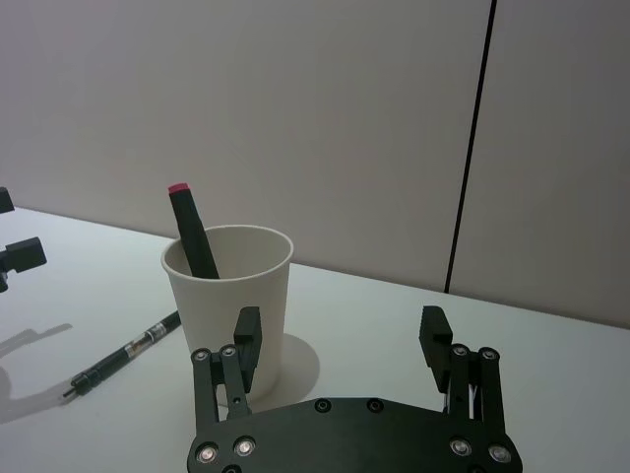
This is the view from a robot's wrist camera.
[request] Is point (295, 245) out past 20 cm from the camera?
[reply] Yes
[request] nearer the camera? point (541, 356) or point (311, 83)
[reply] Point (541, 356)
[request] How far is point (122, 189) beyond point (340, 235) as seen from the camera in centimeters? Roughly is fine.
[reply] 10 cm
